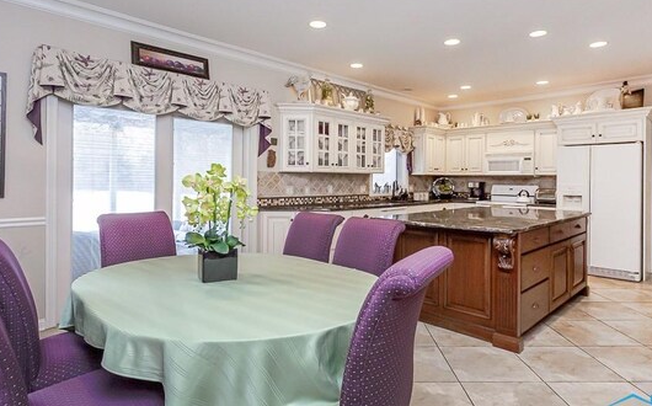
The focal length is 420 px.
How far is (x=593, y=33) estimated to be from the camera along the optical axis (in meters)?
3.89

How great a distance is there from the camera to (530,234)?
3127 millimetres

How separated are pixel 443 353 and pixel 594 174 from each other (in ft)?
12.6

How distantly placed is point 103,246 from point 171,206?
1.67m

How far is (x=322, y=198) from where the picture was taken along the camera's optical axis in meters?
5.71

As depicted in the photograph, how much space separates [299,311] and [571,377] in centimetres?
207

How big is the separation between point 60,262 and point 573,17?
472 centimetres

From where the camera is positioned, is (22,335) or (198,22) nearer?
(22,335)

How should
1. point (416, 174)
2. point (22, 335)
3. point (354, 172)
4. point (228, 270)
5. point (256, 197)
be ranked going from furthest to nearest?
point (416, 174) → point (354, 172) → point (256, 197) → point (228, 270) → point (22, 335)

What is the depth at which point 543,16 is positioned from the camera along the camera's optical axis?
11.5 ft

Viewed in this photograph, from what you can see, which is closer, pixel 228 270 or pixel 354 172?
pixel 228 270

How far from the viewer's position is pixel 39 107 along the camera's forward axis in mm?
3324

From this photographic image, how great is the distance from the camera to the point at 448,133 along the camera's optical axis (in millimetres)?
7335

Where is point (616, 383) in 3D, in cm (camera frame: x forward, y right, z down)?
(249, 177, 110)

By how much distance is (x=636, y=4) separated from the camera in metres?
3.24

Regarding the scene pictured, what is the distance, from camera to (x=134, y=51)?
384 centimetres

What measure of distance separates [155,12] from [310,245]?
8.10 feet

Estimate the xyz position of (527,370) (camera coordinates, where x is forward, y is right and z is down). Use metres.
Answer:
(2.67, 1.30, 1.08)

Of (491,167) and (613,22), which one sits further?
(491,167)

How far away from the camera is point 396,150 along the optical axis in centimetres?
699

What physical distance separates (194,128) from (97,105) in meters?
1.02

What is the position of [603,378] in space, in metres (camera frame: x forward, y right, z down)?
(2.55, 1.73, 1.09)

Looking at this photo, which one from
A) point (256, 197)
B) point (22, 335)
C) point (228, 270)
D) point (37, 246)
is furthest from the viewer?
point (256, 197)
